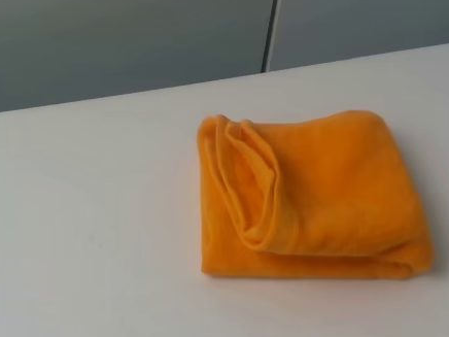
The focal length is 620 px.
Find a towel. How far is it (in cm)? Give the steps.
Location: (309, 200)
Endpoints: (201, 200), (416, 193)
Span in the image = √((416 − 201)² + (200 − 193)²) = 215 px
True span ≈ 17.5 cm
Distance from the camera = focal length × true span / span in the image = 620 × 17.5 / 215 = 50.5 cm
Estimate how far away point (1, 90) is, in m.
0.79
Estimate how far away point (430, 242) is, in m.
0.50
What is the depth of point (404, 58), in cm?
72.0
